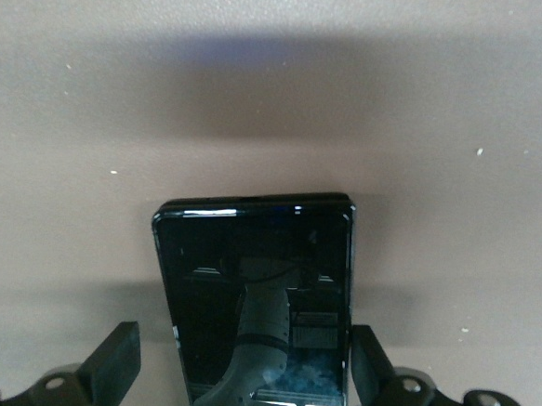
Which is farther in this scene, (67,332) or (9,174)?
(67,332)

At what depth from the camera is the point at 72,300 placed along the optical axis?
0.153 m

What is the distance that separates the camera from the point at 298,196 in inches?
5.01

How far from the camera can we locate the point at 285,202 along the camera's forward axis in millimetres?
124

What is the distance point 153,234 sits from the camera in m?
0.128

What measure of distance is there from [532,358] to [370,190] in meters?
0.113

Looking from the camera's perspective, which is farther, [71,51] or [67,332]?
[67,332]

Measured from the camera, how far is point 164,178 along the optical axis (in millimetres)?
128

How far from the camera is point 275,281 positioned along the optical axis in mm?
132

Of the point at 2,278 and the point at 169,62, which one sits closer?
the point at 169,62

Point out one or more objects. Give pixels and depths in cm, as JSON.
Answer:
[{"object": "black phone", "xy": [252, 285], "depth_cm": 13.3}]

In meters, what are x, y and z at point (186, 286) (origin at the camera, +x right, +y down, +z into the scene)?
(-0.032, 0.031, 0.135)

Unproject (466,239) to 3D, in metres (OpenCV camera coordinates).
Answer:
(0.073, 0.014, 0.134)

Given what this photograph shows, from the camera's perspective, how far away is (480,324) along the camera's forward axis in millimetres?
151

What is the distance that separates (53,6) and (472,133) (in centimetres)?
13.7

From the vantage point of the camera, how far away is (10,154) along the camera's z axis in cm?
12.6

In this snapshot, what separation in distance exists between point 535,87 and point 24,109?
0.166 m

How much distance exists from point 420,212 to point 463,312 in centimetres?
5.3
